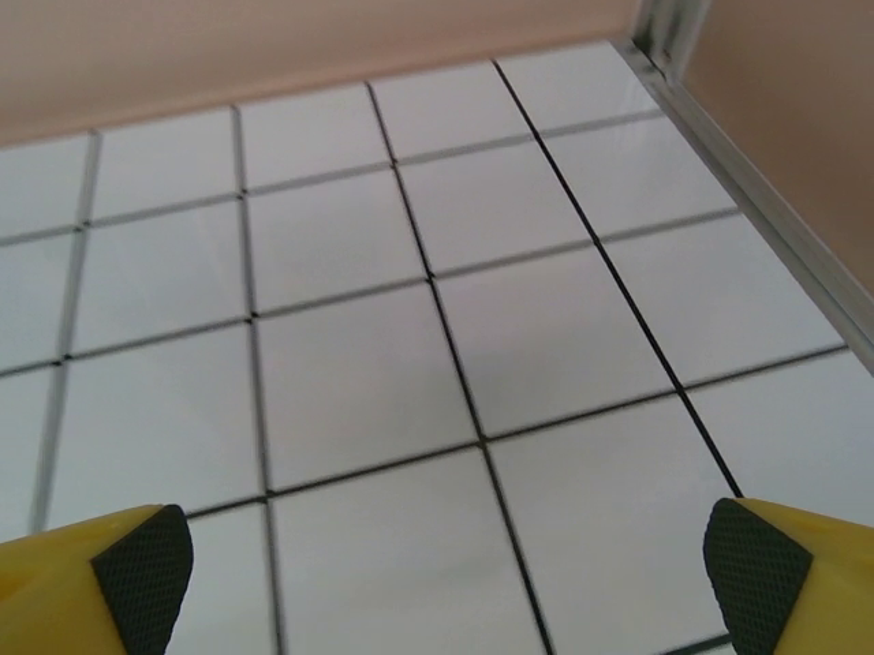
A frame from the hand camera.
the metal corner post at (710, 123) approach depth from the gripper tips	13.3 in.
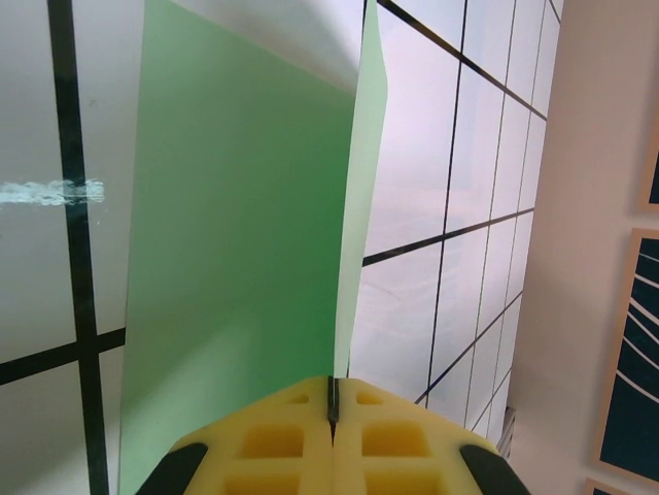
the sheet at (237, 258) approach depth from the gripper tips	1.2 in.
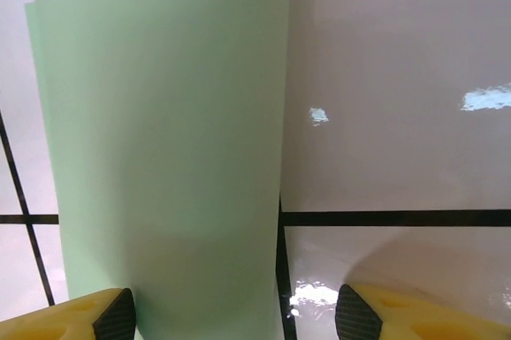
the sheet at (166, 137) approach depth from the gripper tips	1.0 in.
